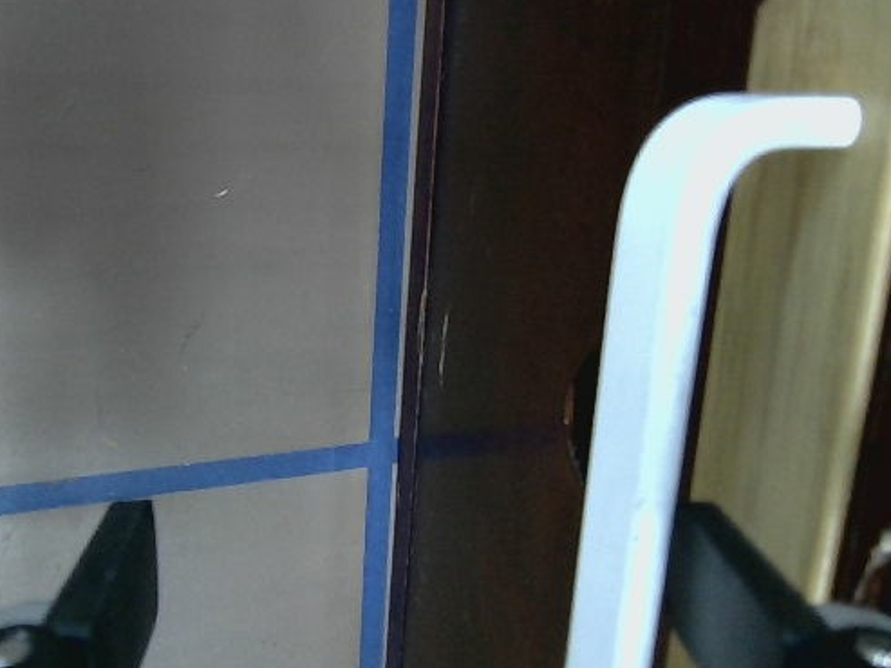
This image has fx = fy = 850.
how much up/down does the arm need to go, in the gripper's frame, to face the white handle near (655, 360) straight on
Answer in m. No need to be exact. Number only. Positive means up.
=> +0.03
distance left right from fingers to the white handle near (655, 360), in m? No need to be exact. Number only. Count right as positive.
=> +0.04
